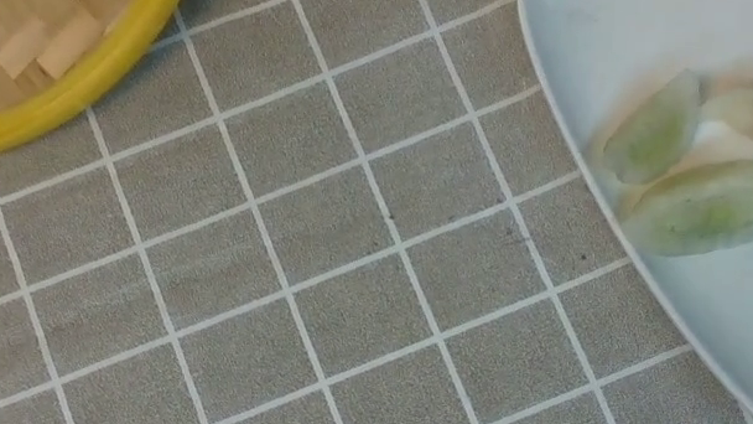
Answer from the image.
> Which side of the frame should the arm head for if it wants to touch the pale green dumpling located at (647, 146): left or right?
right
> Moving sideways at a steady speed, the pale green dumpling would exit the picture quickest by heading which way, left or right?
right
